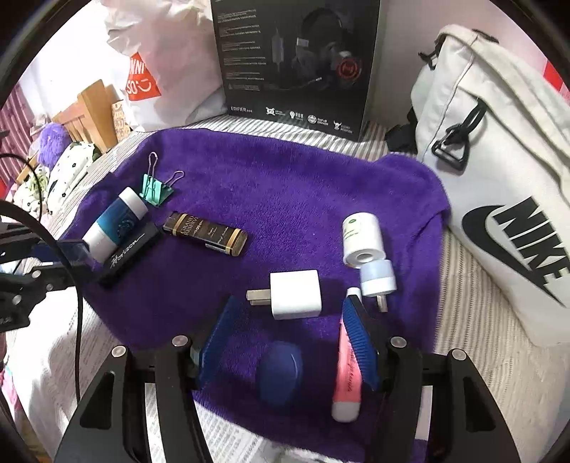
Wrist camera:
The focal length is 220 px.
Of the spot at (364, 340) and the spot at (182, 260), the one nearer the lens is the spot at (364, 340).
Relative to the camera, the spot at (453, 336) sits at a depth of 12.8cm.
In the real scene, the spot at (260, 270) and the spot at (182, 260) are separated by 6.7cm, point to point.
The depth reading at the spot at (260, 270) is 15.9cm.
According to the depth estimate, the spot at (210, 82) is 25.0cm from the camera.
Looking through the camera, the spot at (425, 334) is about 10.2cm away.
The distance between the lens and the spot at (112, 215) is 15.4cm.
